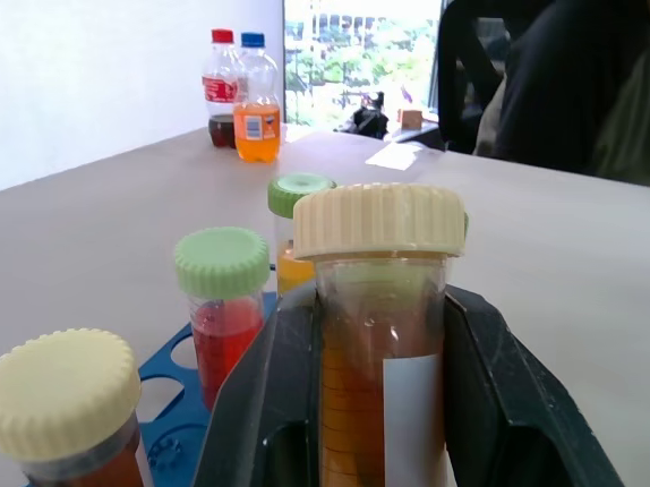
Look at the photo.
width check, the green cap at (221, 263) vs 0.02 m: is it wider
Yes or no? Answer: Yes
